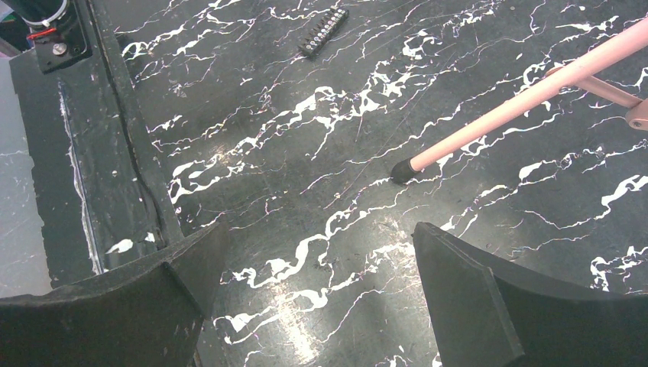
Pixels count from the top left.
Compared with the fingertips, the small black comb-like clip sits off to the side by 1.5 centimeters to the right.
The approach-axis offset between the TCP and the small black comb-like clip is 32.8 centimeters.
